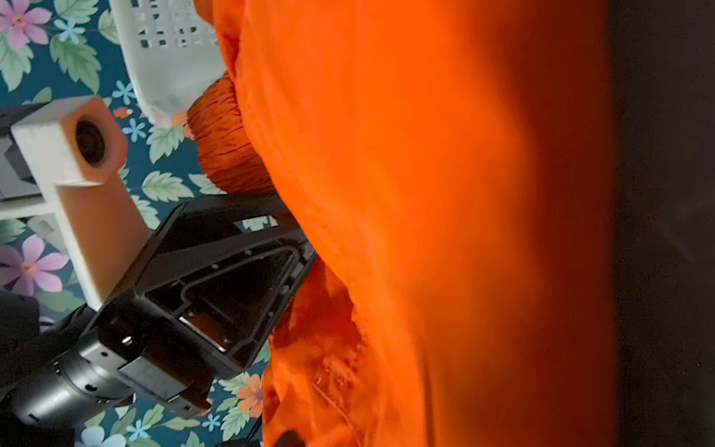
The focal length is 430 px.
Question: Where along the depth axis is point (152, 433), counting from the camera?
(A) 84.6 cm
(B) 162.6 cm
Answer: (A)

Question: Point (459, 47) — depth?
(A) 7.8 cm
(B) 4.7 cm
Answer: (B)

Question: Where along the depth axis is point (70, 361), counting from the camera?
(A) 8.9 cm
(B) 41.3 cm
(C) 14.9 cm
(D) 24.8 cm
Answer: (D)

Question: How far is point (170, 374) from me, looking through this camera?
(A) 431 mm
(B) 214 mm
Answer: (B)

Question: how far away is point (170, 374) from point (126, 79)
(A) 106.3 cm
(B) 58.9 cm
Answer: (B)

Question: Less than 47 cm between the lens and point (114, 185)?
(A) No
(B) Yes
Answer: (B)

